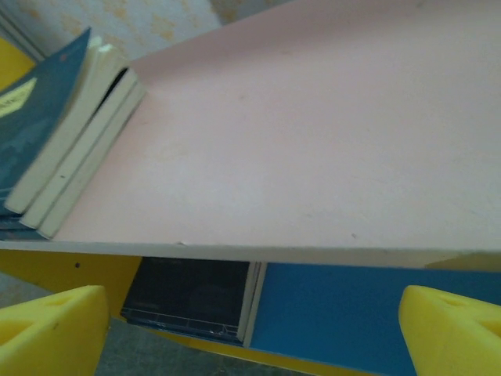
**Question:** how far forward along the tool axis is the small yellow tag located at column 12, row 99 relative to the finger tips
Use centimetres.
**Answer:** 18.5 centimetres.

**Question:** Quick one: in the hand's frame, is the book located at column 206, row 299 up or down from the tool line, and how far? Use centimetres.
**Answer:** Down: 21.0 centimetres.

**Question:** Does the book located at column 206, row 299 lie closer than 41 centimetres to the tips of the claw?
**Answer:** Yes.

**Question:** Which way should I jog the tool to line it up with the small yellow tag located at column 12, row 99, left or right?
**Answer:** Left.

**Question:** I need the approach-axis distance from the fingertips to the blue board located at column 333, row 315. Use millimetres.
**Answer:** 168 millimetres.

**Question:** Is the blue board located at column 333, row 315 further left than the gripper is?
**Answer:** No.

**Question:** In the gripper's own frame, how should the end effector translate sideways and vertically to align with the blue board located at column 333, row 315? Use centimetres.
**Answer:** Right: 8.6 centimetres, down: 20.0 centimetres.

